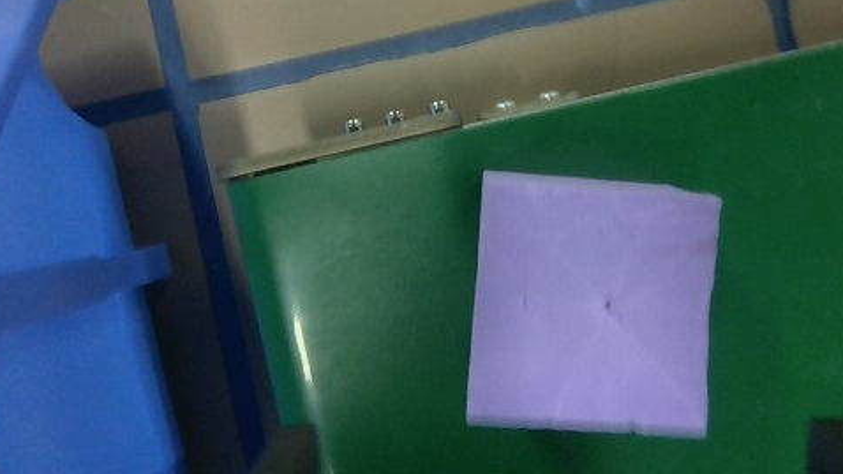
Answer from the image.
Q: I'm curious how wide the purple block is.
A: ~7.1 centimetres
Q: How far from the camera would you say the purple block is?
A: ~24.4 centimetres
